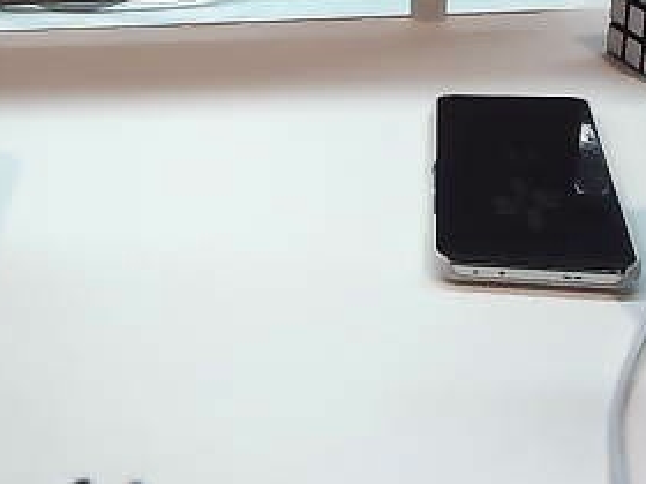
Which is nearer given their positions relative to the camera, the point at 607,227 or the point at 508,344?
the point at 508,344

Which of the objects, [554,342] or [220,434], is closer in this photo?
[220,434]

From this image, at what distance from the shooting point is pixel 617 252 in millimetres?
429

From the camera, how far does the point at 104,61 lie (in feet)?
2.087

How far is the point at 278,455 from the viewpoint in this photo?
349 millimetres

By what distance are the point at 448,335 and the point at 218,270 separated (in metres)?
0.099

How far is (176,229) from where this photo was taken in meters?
0.466

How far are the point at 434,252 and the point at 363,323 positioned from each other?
0.057m

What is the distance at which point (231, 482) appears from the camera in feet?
1.108

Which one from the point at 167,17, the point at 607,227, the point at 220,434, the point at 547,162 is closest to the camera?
the point at 220,434

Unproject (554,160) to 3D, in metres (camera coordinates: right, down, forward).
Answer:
(0.106, -0.038, 0.495)

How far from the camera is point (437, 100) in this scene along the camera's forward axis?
0.554m

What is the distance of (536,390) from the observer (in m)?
0.376

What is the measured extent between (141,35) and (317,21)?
0.384 feet

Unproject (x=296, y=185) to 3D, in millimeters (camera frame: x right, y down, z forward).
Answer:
(-12, -27, 498)

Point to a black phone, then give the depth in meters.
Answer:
(529, 187), 0.474 meters

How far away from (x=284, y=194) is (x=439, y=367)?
0.452 feet

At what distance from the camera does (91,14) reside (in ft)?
2.314
